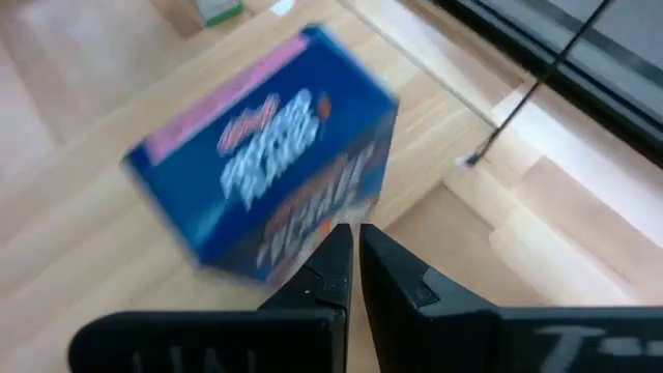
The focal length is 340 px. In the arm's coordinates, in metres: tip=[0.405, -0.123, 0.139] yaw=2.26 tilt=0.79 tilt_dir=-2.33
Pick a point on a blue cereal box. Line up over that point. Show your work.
Blue cereal box: at (259, 170)
Where the gripper would land: (368, 294)
Offset right in the image ≈ -0.027 m
Offset up in the image ≈ 0.014 m
Image right, in the arm's axes = (cos(yaw), sin(yaw)) = (cos(2.26), sin(2.26)) = (-0.636, 0.772)
Image up, in the arm's axes = (-sin(yaw), cos(yaw)) = (-0.772, -0.636)
Move = offset right × image right + offset up × image up = -0.027 × (-0.636, 0.772) + 0.014 × (-0.772, -0.636) = (0.006, -0.030) m
Goal = tip + move = (0.405, -0.123) + (0.006, -0.030) = (0.411, -0.153) m
Distance to move = √(0.006² + (-0.030)²) = 0.031 m
Already lined up (within 0.02 m)? 0.031 ≥ 0.02, so no
